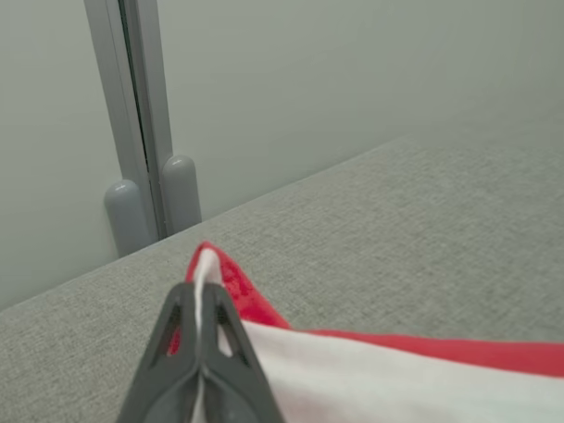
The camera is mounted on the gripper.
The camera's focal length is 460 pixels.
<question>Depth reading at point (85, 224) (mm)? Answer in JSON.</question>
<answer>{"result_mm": 423}</answer>
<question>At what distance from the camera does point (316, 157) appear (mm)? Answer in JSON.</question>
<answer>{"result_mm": 615}</answer>
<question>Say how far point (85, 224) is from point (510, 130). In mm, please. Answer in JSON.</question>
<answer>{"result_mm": 354}</answer>
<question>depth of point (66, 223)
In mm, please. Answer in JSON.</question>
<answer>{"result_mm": 409}</answer>
